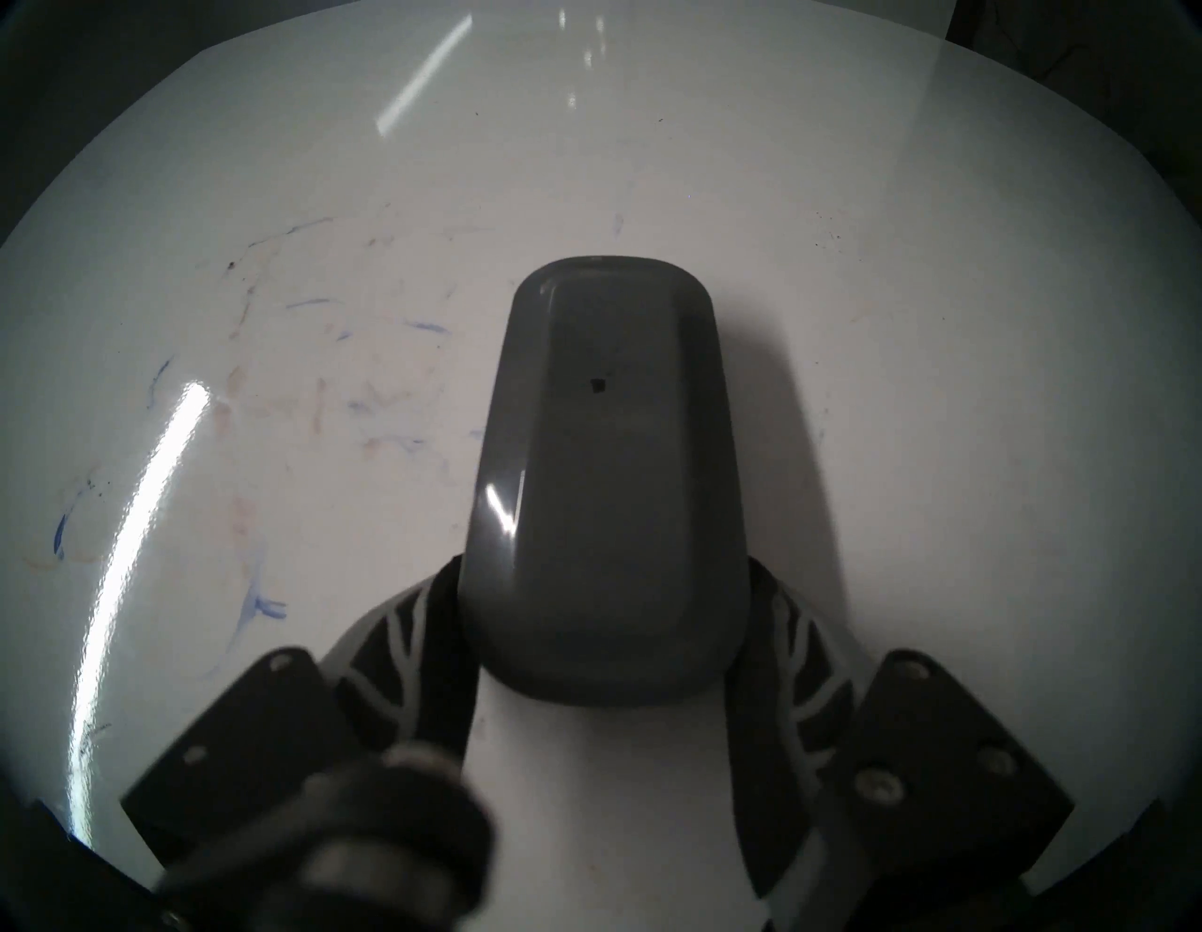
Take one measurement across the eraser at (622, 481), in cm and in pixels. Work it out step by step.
True span ≈ 6.0 cm
Endpoints: (476, 481), (739, 481)
Span in pixels = 739 - 476 = 263 px
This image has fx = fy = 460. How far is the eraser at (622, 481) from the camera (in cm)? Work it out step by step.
Distance = focal length × true span / span in pixels = 460 × 6.0 / 263 = 10.5 cm
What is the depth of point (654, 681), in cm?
8.2
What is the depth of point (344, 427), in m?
0.138
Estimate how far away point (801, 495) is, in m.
0.127
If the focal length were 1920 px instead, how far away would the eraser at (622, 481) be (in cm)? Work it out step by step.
Distance = focal length × true span / span in pixels = 1920 × 6.0 / 263 = 43.8 cm
